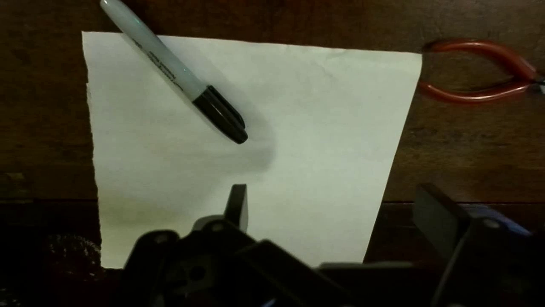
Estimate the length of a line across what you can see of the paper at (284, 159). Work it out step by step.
Physical size: about 26.6 cm
Edges: (93, 149), (391, 165)
Apparent size = sqrt((391 - 93)^2 + (165 - 149)^2) = 298 px
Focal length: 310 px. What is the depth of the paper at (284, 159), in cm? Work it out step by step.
Distance = focal length * physical size / apparent size = 310 * 26.6 / 298 = 27.7 cm
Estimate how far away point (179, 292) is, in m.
0.112
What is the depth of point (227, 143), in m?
0.273
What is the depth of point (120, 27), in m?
0.214
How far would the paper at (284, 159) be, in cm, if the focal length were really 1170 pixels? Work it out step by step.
Distance = focal length * physical size / apparent size = 1170 * 26.6 / 298 = 104.4 cm
